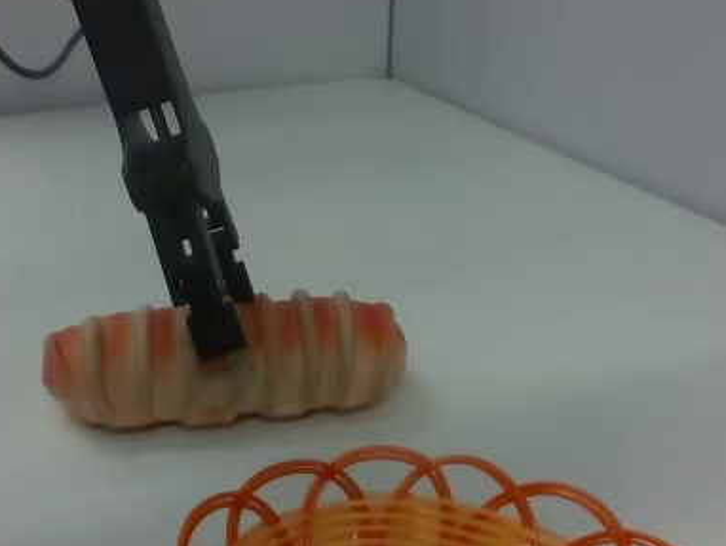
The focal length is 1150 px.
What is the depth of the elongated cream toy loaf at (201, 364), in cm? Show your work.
Real span ≈ 14.3 cm
Edge pixels: (44, 380), (405, 344)
Apparent span = sqrt((405 - 44)^2 + (380 - 344)^2) = 363 px
Distance = focal length * real span / apparent span = 1150 * 14.3 / 363 = 45.3 cm
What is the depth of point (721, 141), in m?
0.66
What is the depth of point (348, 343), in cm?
45.1
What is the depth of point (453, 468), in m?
0.43
